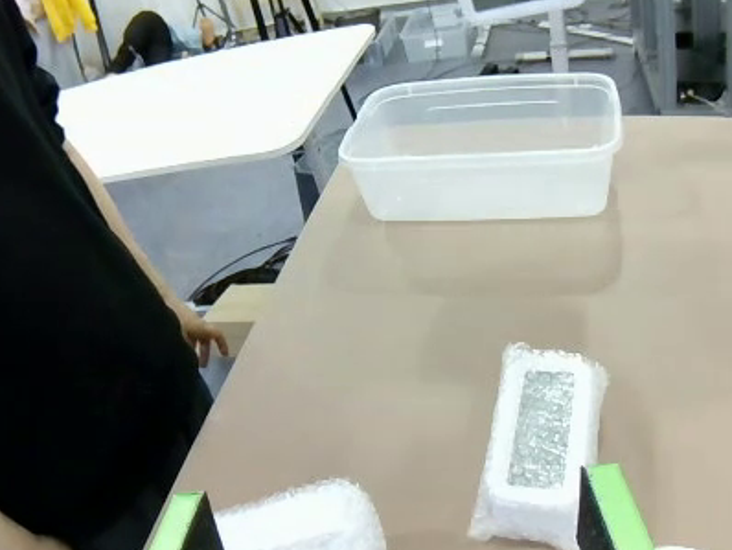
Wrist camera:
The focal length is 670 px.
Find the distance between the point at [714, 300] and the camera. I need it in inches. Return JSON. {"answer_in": 23.9}
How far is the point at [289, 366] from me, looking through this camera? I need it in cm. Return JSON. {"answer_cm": 67.3}
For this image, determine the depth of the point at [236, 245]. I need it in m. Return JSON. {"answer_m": 2.592}
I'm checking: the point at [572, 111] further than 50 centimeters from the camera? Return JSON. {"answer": true}
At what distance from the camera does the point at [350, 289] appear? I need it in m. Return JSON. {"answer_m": 0.745}
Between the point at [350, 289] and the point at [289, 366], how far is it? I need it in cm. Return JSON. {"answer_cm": 12.1}
